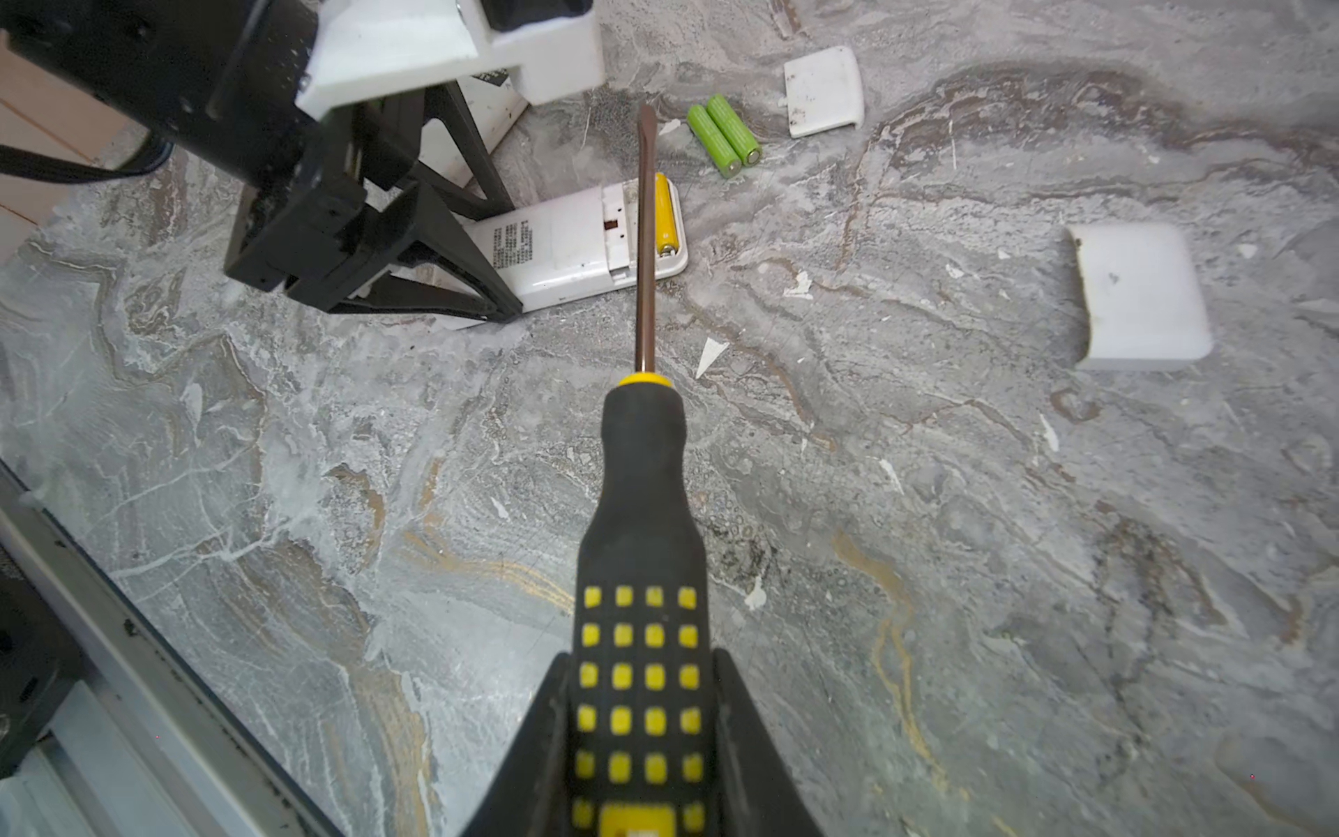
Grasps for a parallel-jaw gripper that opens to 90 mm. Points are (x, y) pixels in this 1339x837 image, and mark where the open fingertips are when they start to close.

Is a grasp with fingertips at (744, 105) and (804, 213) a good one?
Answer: No

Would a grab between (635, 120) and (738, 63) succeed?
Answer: No

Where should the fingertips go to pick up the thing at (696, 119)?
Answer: [[684, 163], [759, 119]]

